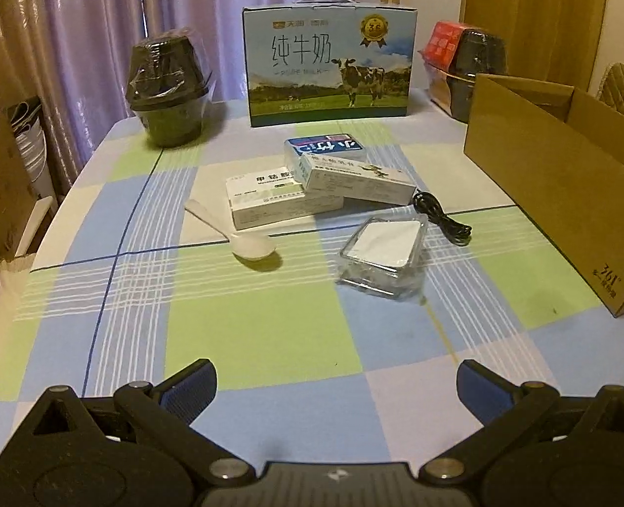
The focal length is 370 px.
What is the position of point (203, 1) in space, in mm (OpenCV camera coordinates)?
(-435, -981, 1147)

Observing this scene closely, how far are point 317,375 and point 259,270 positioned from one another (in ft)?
0.406

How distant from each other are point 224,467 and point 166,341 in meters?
0.242

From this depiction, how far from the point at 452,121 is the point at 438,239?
1.158 feet

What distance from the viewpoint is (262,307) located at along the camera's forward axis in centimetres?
30.4

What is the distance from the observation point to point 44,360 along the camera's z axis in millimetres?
257

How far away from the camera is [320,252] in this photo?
35.4 cm

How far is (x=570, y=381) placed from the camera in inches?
8.87

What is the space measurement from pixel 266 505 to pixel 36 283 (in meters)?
0.412

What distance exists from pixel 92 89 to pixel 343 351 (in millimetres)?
1544

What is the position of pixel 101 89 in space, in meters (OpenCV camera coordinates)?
(-0.880, -0.684, 1.241)

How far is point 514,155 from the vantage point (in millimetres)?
393

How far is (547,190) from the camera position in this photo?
34.6 centimetres

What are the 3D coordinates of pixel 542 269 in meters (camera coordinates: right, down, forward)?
(0.235, 0.013, 0.325)

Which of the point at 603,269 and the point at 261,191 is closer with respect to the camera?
the point at 603,269

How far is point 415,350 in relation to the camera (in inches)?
10.36

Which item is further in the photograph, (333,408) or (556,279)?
(556,279)

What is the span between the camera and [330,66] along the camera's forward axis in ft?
1.747

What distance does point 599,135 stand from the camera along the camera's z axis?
0.426m

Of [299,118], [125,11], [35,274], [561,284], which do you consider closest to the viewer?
[561,284]

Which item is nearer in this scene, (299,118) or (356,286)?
(356,286)

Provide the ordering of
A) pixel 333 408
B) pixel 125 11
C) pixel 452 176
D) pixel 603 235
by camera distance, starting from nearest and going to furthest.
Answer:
pixel 333 408, pixel 603 235, pixel 452 176, pixel 125 11
